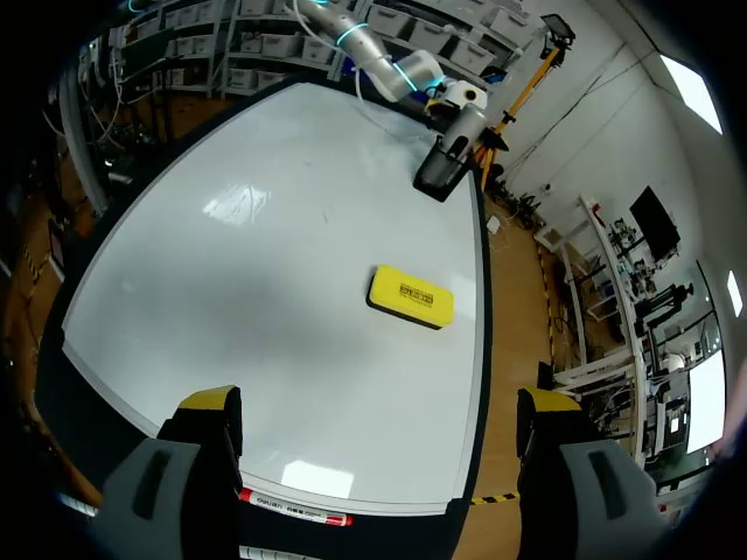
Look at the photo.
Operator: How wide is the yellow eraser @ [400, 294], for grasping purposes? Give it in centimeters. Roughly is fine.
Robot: approx. 6 centimeters
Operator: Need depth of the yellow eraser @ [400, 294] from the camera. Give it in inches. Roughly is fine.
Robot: approx. 11 inches
